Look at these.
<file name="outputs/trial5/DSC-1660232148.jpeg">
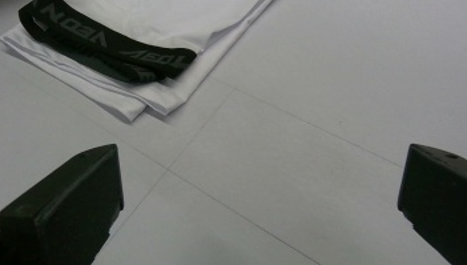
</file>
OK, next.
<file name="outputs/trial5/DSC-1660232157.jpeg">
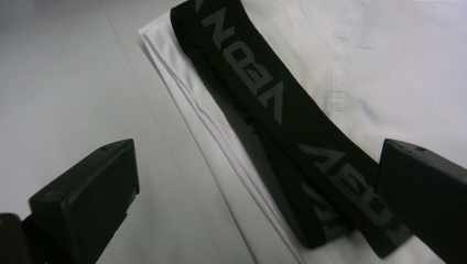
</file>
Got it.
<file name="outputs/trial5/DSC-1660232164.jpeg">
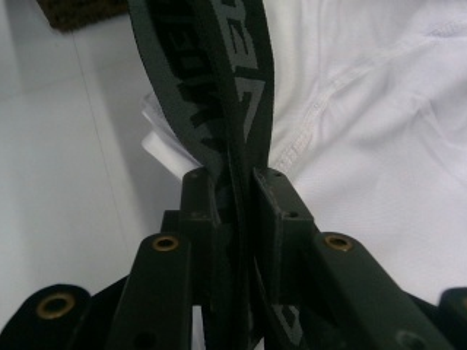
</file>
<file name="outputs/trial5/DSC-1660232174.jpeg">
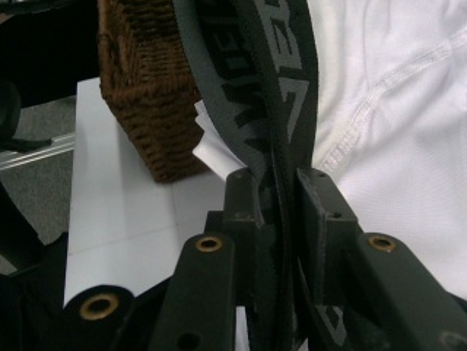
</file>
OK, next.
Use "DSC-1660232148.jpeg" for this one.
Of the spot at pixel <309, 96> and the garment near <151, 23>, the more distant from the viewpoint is the garment near <151, 23>.
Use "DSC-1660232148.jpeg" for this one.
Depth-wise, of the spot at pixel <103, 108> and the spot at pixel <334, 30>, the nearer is the spot at pixel <103, 108>.
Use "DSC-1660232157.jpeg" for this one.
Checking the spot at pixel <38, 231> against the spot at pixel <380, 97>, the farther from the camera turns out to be the spot at pixel <380, 97>.
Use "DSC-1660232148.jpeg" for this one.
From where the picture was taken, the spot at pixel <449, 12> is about 30.2 cm away.
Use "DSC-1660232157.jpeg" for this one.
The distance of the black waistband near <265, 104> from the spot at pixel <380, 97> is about 6.7 cm.
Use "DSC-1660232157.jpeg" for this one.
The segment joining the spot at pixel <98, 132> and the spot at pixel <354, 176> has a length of 15.1 cm.
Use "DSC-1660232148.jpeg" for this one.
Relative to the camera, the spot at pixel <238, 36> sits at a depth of 28.7 cm.
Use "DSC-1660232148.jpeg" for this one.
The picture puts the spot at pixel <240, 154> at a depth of 22.1 cm.
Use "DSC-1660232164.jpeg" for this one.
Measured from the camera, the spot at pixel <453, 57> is 25.0 cm away.
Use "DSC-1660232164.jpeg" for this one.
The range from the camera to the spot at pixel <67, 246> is 19.2 cm.
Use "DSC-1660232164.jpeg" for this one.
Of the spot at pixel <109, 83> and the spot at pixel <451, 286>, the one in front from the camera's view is the spot at pixel <451, 286>.
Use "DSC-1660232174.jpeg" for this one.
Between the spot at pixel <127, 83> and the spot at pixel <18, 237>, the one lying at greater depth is the spot at pixel <18, 237>.
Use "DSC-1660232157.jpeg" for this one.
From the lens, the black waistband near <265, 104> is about 12.8 cm away.
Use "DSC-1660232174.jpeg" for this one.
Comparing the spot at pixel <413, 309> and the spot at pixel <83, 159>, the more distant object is the spot at pixel <83, 159>.
